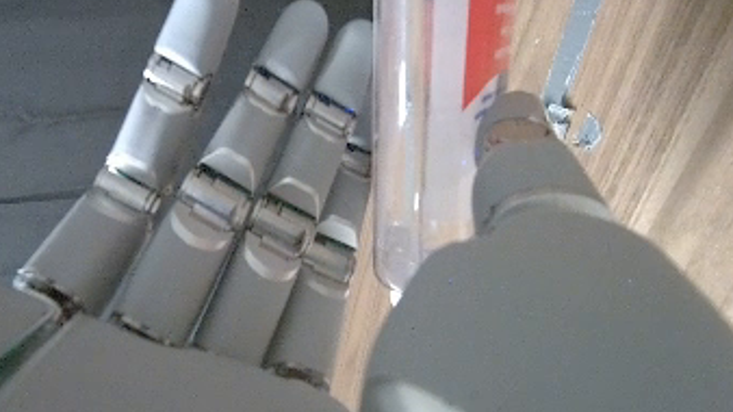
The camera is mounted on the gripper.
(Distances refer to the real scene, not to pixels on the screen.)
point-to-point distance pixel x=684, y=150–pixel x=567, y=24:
3.5 in.
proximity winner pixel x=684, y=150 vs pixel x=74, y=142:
Pixel x=684, y=150.
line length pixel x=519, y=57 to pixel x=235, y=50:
11.3 in.
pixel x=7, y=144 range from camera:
17.6 in.
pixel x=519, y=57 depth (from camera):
12.5 in.
